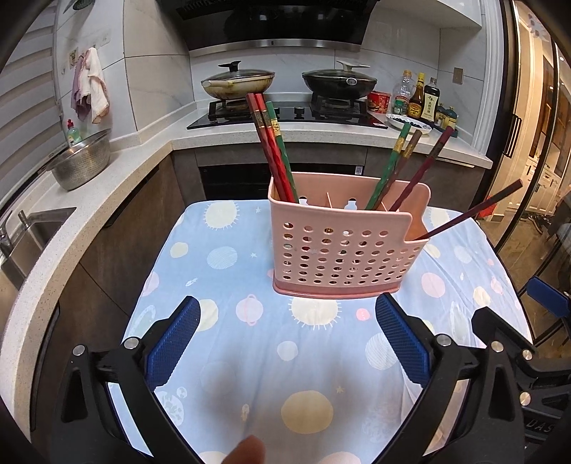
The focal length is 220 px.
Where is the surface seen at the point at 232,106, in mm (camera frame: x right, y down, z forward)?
(-230, -537, 821)

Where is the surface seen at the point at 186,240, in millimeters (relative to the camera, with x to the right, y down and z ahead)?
(-173, 15, 354)

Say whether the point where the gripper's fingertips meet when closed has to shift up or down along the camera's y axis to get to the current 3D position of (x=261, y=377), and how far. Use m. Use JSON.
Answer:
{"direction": "down", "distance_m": 0.125}

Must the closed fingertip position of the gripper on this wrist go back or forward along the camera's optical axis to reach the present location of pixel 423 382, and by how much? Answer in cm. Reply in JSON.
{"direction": "back", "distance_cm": 7.6}

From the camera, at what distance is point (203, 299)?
0.892ft

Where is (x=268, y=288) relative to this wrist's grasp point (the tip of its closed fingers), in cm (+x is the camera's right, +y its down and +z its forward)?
(-2.3, 4.3, 15.9)

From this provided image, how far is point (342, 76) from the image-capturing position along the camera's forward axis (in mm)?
647

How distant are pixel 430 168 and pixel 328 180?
0.708m

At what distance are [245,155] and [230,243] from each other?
0.443m

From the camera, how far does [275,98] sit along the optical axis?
1038mm

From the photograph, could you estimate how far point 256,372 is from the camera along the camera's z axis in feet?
0.672

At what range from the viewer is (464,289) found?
27.1 cm

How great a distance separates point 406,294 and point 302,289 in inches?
6.09

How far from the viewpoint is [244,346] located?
228mm

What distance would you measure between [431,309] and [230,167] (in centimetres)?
71.5

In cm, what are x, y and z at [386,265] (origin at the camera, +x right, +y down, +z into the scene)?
(11.9, 4.0, 23.8)

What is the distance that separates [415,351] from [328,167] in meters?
0.720

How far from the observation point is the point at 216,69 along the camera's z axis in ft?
3.009

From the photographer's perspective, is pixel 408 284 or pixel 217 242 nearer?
pixel 408 284

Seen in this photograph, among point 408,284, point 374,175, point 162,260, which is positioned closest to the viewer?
point 408,284

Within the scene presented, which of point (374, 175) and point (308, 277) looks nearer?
point (308, 277)

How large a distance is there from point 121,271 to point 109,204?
0.575 feet

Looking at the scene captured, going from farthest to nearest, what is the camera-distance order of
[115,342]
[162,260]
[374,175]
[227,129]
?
[374,175] → [227,129] → [115,342] → [162,260]

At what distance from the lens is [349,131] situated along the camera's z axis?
2.086ft

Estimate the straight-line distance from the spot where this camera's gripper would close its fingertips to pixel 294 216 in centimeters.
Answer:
8.2

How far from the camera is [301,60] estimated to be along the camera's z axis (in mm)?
899

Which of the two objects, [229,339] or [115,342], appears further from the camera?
[115,342]
